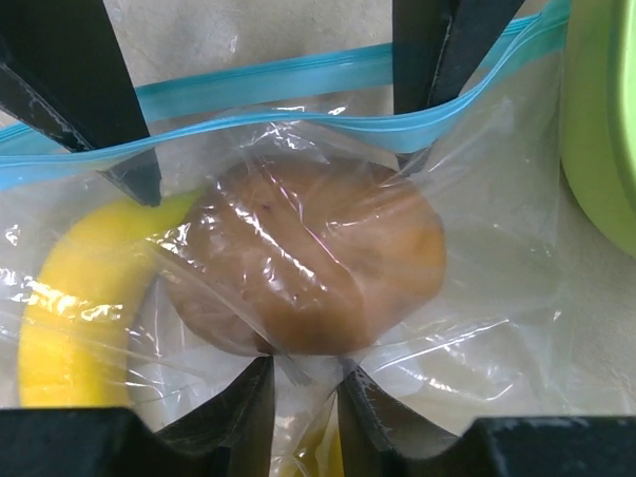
Depth of the banana at x=74, y=327 from the viewer (inches)? Return JSON.
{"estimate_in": 6.5}
Is it the kiwi at x=311, y=263 or pixel x=246, y=412 that's closer to the camera? Return JSON.
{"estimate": "pixel x=246, y=412"}
Okay, how far behind pixel x=360, y=217 does pixel x=316, y=35 sit (inches)? Return JSON.
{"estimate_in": 1.7}
Could you tell me how far apart the banana at x=74, y=327 and the kiwi at x=311, y=263 really are (inches)? Return JSON.
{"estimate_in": 3.7}
What's the distance between pixel x=316, y=35 and pixel x=181, y=125 (inches)? Return JSON.
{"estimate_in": 2.5}
